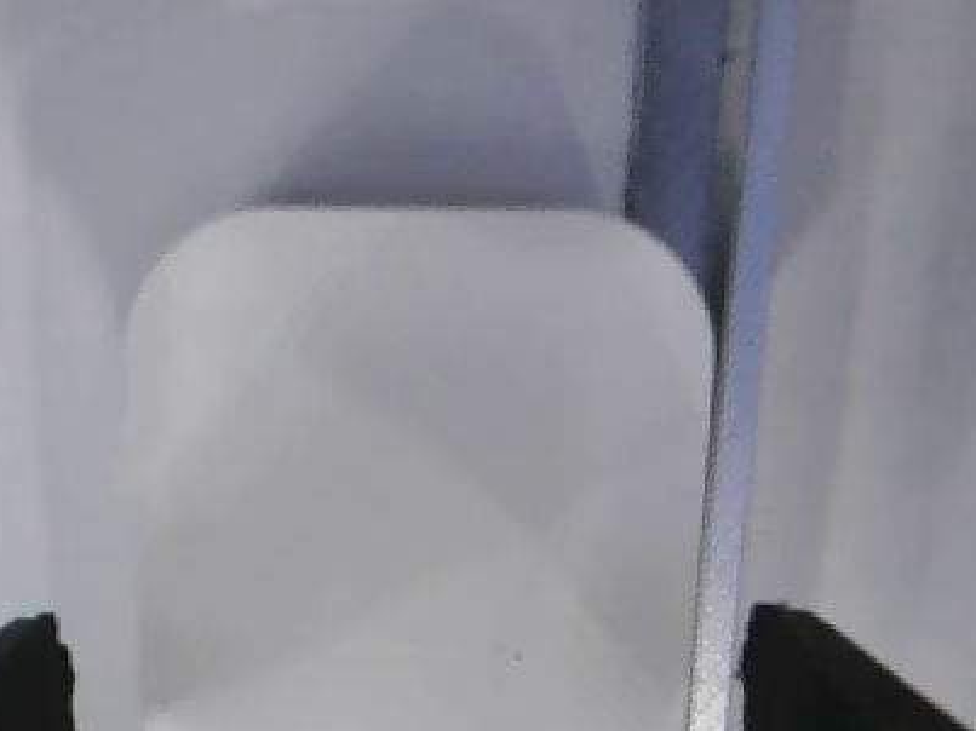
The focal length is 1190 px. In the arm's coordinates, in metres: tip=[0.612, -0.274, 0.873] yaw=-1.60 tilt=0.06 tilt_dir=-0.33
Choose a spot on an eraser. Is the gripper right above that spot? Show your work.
Eraser: at (410, 461)
Where the gripper would land: (399, 633)
Error right in the picture ~ 0.001 m
Error up in the picture ~ 0.021 m
Picture right, in the arm's axes = (cos(yaw), sin(yaw)) = (cos(-1.60), sin(-1.60)) = (-0.029, -1.000)
Picture up, in the arm's axes = (-sin(yaw), cos(yaw)) = (1.000, -0.029)
Move = error right * picture right + error up * picture up = 0.001 * (-0.029, -1.000) + 0.021 * (1.000, -0.029) = (0.021, -0.002) m
Target = tip + move = (0.612, -0.274) + (0.021, -0.002) = (0.633, -0.276) m
Distance to move = sqrt(0.021**2 + (-0.002)**2) = 0.021 m
Lined up (within 0.02 m)? 0.021 >= 0.02, so no
